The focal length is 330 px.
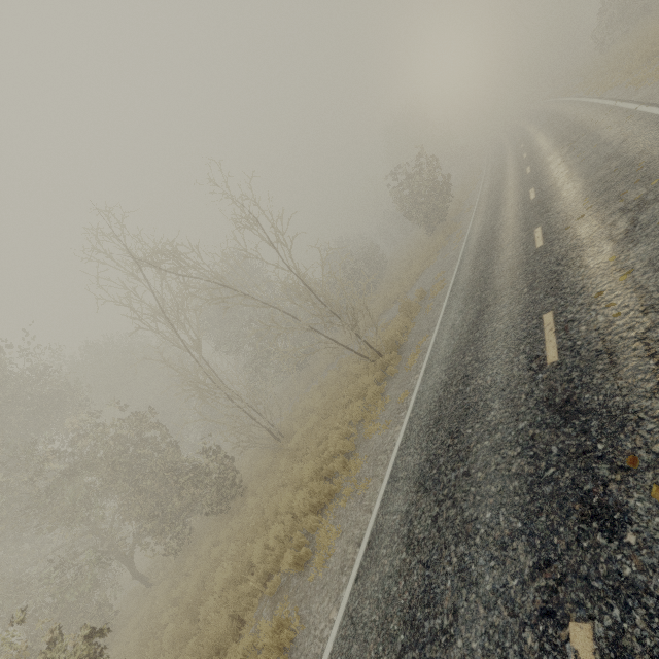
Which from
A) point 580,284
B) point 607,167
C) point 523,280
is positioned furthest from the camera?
point 607,167

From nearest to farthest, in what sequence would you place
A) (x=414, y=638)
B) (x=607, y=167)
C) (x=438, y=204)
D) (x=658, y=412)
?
(x=658, y=412), (x=414, y=638), (x=607, y=167), (x=438, y=204)

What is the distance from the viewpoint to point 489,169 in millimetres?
29641

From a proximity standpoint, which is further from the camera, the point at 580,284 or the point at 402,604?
the point at 580,284

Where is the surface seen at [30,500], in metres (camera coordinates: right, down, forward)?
(-12.27, 7.03, 13.52)

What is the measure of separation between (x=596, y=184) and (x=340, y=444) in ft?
33.2

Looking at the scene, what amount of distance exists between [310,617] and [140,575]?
51.6 feet

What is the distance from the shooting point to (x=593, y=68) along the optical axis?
80.5ft

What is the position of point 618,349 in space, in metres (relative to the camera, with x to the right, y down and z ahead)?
(3.90, 0.27, 4.45)

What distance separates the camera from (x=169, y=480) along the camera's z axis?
50.9 ft

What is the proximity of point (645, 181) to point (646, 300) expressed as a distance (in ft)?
14.2

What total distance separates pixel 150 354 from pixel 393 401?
26.8 m

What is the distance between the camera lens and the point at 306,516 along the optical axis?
8.35 meters

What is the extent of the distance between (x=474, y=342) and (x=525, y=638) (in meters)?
5.78

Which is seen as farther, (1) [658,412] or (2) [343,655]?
(2) [343,655]

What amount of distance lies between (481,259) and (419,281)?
748cm

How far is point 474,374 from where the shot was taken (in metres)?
6.86

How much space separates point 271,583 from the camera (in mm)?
7410

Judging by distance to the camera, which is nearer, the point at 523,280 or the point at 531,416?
the point at 531,416

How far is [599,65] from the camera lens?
2336 cm

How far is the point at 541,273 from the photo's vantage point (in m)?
7.69

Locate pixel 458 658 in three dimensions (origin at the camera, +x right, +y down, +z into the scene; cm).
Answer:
(129, 327, 328)
